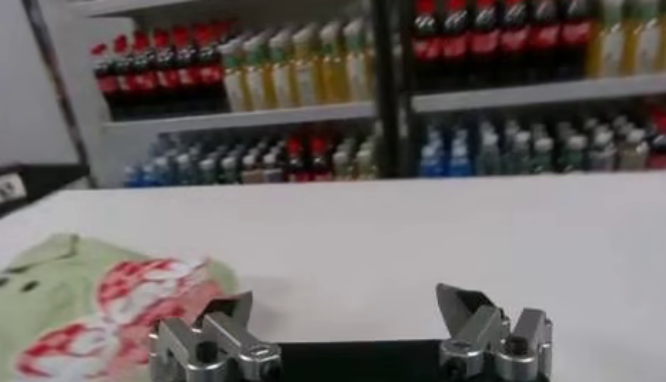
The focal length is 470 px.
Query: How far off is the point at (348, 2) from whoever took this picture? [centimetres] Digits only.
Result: 149.2
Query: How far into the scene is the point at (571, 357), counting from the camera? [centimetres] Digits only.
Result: 31.5
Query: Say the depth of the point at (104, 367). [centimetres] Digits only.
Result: 33.2
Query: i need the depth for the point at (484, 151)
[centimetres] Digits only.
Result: 126.5
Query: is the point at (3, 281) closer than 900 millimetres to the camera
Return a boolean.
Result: True
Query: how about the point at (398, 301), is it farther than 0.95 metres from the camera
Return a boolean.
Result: False
